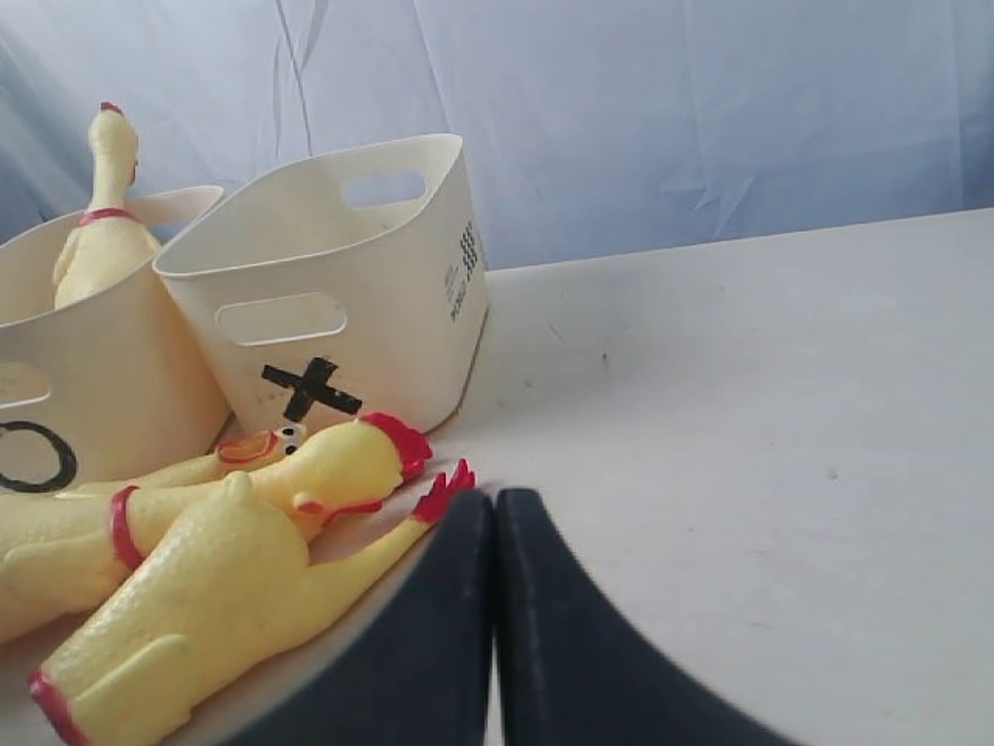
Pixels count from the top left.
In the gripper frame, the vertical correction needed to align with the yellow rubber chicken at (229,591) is 153 millimetres down.
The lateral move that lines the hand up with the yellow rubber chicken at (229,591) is 116 millimetres left.
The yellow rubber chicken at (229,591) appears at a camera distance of 345 millimetres.
